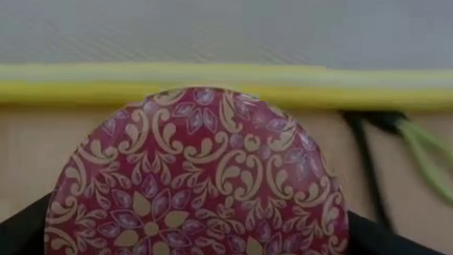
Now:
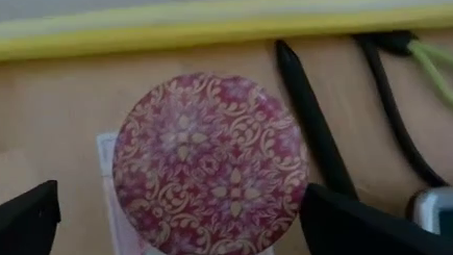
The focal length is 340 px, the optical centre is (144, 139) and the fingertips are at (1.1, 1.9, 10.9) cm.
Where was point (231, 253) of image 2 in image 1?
out of view
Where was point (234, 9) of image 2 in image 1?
[234, 75]
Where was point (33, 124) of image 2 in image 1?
[20, 175]
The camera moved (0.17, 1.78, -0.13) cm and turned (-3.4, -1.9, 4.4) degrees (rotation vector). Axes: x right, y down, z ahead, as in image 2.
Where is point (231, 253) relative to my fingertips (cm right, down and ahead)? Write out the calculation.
Same point in image 1: out of view, so can't triangulate
Depth ≈ 9.3 cm
Right of the camera = (x - centre x) * depth / focal length = (231 - 144) * 9.3 / 340 = 2.4 cm
Down from the camera = (y - centre y) * depth / focal length = (253 - 139) * 9.3 / 340 = 3.1 cm
Offset = (right, down, depth) - fingertips = (2.4, 3.1, 9.3) - (1.1, 1.9, 10.9) = (1.3, 1.2, -1.6) cm
Is that point where the fingertips would close? yes
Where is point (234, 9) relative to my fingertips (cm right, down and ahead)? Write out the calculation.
Same point in image 1: (234, 75)
Lens distortion: small
Without the rotation = (234, 75) rotated by (3.4, 1.9, -4.4) degrees = (241, 46)
Parallax in y = 46 - 9 = 37 px
Pixels from centre = 46 - 139 = -93 px
Depth = (focal length * move down - pixels from centre * move ahead) / parallax = (340 * 1.78 - (-93) * (-0.13)) / 37 = (605.2 - 12.09) / 37 = 593.11 / 37 = 16.0 cm
Right of the camera = (x - centre x) * depth / focal length = (234 - 144) * 16.0 / 340 = 4.2 cm
Down from the camera = (y - centre y) * depth / focal length = (9 - 139) * 16.0 / 340 = -6.1 cm
Offset = (right, down, depth) - fingertips = (4.2, -6.1, 16.0) - (1.1, 1.9, 10.9) = (3.1, -8.0, 5.1) cm
Is that point where the fingertips would close? no
